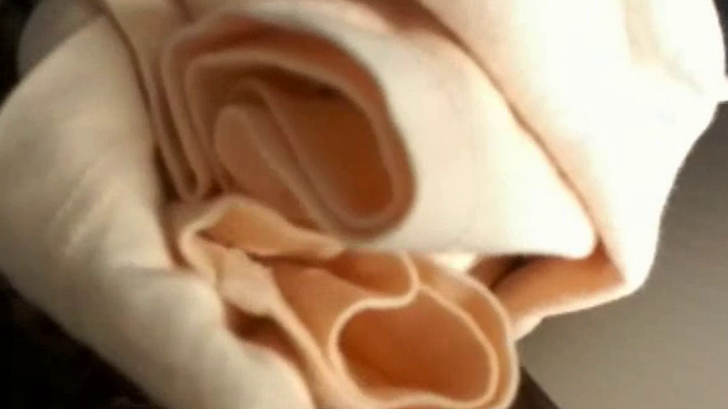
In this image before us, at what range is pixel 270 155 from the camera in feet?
0.38

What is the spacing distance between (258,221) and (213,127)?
0.01 meters

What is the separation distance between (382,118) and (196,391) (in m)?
0.04

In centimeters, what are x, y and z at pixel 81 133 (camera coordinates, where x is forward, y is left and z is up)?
(11.8, 3.8, 1.0)

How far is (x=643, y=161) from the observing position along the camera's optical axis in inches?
5.51

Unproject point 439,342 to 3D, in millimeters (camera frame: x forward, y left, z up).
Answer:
(129, -10, -19)

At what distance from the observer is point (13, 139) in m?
0.12

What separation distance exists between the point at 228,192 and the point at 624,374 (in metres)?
0.18

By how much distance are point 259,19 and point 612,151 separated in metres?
0.05

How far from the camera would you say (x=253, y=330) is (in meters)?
0.12

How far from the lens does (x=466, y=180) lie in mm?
119

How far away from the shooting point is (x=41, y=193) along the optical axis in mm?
116

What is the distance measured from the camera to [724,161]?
0.26m

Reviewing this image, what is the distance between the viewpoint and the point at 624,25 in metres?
0.14

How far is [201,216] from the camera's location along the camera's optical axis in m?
0.12

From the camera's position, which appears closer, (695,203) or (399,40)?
(399,40)

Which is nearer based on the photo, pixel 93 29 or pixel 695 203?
pixel 93 29

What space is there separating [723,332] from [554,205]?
144mm

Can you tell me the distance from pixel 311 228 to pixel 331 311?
12 mm

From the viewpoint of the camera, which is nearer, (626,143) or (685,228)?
(626,143)

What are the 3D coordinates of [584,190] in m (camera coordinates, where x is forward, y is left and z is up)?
(0.134, -0.030, 0.002)
